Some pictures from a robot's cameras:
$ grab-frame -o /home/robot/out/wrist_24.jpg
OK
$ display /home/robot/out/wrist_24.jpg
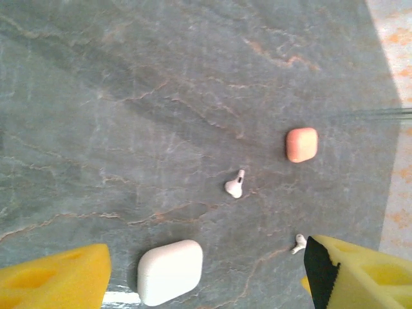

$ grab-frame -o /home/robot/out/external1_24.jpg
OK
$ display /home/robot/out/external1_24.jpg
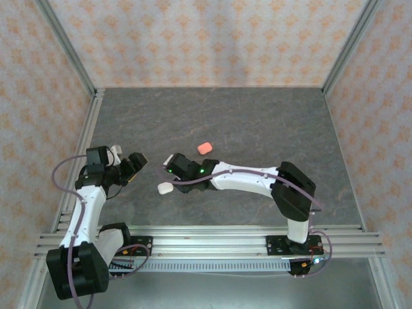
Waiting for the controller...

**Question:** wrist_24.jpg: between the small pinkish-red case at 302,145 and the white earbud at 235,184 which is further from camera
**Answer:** Depth comparison of the small pinkish-red case at 302,145 and the white earbud at 235,184: the farther is the small pinkish-red case.

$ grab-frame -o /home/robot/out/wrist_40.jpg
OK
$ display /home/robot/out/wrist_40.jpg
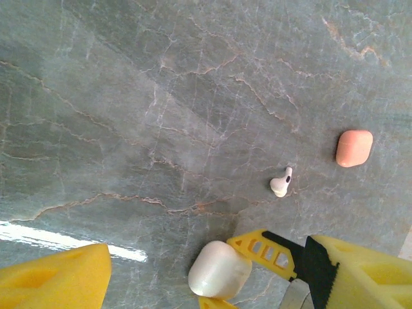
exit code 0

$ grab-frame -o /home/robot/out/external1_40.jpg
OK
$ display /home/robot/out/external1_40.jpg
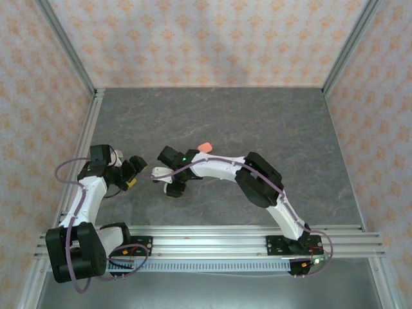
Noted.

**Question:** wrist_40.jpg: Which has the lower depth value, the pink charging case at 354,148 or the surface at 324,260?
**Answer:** Of the pink charging case at 354,148 and the surface at 324,260, the camera is closer to the surface at 324,260.

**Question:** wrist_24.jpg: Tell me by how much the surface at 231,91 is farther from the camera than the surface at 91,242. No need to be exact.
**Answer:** The camera's distance to the surface at 231,91 is greater than its distance to the surface at 91,242 by 8 centimeters.

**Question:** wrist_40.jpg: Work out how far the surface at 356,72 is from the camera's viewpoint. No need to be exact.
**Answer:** From where the picture was taken, the surface at 356,72 is about 29 centimeters away.

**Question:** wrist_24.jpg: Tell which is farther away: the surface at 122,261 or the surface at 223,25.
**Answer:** Of the pair the surface at 122,261 and the surface at 223,25, the one farther out is the surface at 223,25.

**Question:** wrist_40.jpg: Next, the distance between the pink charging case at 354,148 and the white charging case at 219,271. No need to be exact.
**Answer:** Going straight from the pink charging case at 354,148 to the white charging case at 219,271 covers 21 centimeters.

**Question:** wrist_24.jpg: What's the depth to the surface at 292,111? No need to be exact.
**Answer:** The camera is separated from the surface at 292,111 by 34 centimeters.

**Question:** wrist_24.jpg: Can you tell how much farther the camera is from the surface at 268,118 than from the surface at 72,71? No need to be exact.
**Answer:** The range offset of the surface at 268,118 beyond the surface at 72,71 is 15 centimeters.

